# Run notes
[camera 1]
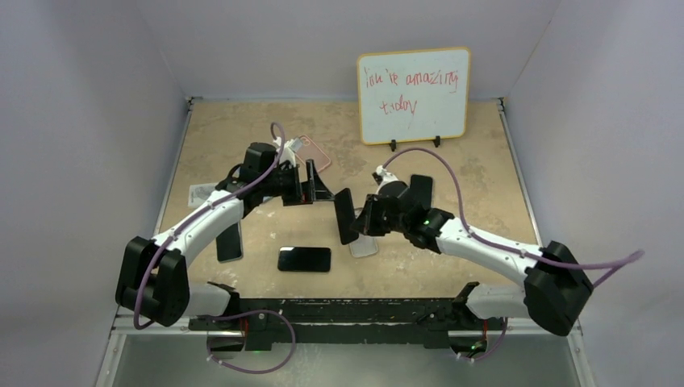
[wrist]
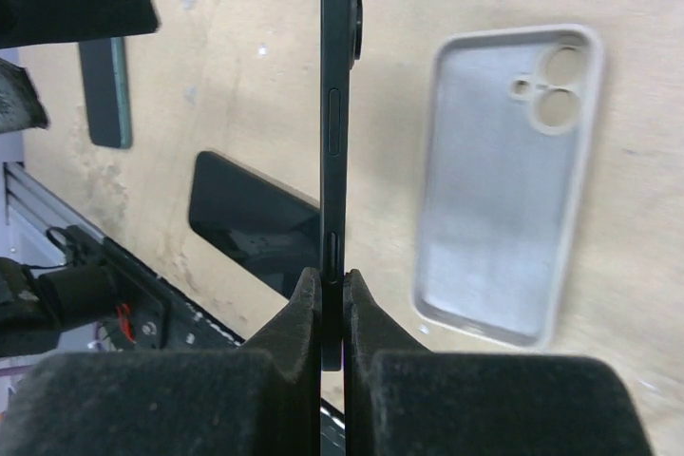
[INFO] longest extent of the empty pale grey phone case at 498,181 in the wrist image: 6in
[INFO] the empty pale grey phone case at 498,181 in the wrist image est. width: 3in
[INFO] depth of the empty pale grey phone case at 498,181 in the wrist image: 8in
